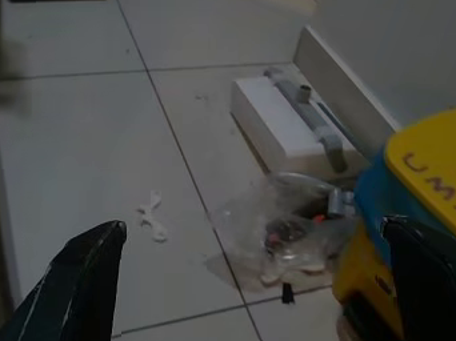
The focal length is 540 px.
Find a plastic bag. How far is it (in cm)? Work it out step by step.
Position in the image: (279, 228)
Endpoints: (234, 263), (342, 192)
Apparent span = √((342 - 234)² + (263 - 192)²) = 129 px
Physical span ≈ 22.6 cm
Depth = focal length × physical span / apparent span = 540 × 22.6 / 129 = 94.6 cm
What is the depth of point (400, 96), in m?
1.03
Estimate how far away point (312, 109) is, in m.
1.03
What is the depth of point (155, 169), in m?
1.00
